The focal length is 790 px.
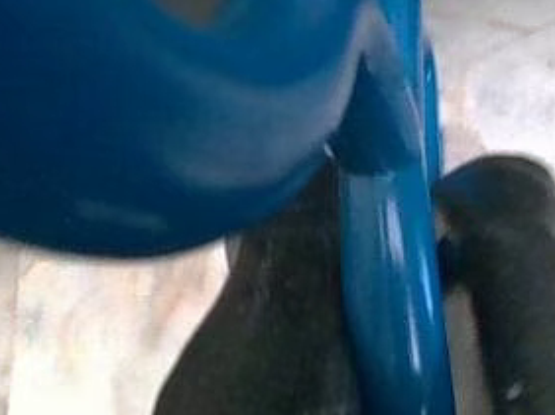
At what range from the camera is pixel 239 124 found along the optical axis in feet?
0.205

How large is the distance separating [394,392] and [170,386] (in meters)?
0.019

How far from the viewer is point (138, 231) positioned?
62mm

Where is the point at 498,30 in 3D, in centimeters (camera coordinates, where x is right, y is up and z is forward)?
(27.7, 22.1, 95.3)

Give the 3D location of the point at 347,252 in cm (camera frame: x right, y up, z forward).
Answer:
(0.7, -0.4, 7.4)

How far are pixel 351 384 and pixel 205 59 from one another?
2.9 centimetres

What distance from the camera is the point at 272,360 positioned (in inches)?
2.60

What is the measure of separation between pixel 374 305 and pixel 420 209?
0.011 meters

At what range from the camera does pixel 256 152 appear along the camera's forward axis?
6.5cm

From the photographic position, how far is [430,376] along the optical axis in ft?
0.225

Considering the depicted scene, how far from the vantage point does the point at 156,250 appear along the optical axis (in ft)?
0.216

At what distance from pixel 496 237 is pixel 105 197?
0.128 ft

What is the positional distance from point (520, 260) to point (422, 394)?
16mm

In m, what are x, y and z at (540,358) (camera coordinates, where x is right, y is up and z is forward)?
(0.021, -0.012, 0.064)

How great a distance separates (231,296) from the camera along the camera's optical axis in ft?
0.242

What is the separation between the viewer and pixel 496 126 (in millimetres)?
890

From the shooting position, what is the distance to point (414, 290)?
71 mm
